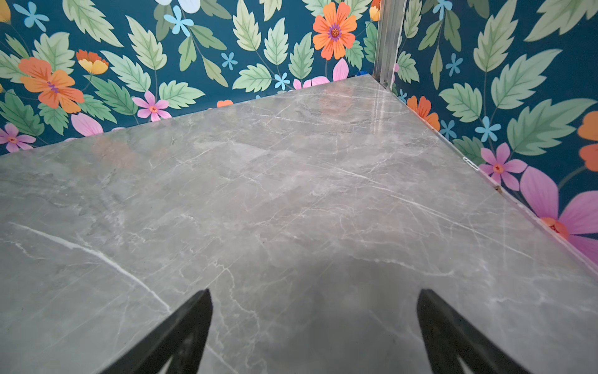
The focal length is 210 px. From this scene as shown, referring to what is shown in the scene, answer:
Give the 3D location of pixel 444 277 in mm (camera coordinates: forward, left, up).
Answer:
(167, -105, -72)

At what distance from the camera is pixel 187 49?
14.25 inches

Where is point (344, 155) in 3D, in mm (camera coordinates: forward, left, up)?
(274, -42, 31)

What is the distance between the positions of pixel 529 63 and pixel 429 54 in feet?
0.52

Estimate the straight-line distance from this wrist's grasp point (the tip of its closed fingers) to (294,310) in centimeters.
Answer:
8.1

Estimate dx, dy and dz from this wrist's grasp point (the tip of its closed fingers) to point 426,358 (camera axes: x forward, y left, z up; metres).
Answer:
(-0.016, -0.043, -0.012)

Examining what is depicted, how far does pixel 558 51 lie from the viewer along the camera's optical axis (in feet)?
0.65

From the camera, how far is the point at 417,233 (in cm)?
19.3

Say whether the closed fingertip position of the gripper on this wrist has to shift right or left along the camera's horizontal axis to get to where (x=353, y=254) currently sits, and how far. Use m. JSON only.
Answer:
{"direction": "right", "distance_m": 0.037}

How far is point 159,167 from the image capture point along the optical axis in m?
0.29

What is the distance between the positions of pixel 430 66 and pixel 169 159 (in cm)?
44.1

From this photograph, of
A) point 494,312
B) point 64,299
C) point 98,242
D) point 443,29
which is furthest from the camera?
point 443,29

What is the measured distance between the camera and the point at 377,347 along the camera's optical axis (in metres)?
0.14

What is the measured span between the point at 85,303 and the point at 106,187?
6.05 inches

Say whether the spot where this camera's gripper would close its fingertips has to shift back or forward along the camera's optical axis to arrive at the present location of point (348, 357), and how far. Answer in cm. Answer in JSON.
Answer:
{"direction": "forward", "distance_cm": 4.5}

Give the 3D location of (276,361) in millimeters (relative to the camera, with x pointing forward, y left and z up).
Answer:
(142, 25, -116)

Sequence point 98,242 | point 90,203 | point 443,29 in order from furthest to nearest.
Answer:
point 443,29 > point 90,203 > point 98,242

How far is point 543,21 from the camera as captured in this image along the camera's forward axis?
0.20m

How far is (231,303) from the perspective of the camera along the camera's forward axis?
0.555 feet

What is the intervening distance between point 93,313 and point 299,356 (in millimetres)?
177

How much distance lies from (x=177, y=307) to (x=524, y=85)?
0.36m

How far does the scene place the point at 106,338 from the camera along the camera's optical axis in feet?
0.53

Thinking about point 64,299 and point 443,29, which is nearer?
point 64,299

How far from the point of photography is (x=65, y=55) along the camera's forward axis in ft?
1.08

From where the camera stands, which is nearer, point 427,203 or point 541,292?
point 541,292

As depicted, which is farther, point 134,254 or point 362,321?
point 134,254

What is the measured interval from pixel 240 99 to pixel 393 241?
1.289 ft
